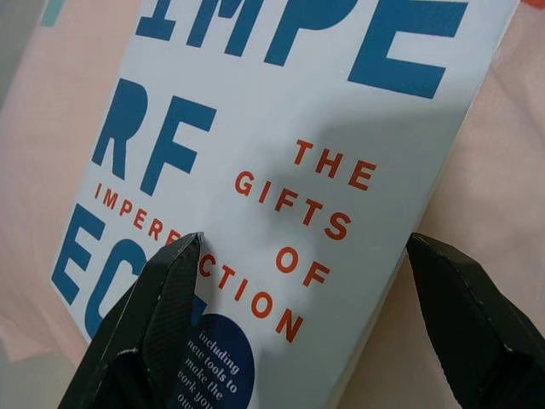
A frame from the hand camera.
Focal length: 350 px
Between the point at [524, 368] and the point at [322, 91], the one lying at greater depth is the point at [322, 91].
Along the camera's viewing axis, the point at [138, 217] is 13.5 centimetres out.
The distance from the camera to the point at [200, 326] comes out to 11.3 centimetres.
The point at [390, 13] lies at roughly 9.6 centimetres from the camera.
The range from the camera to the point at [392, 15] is 9.5 centimetres.
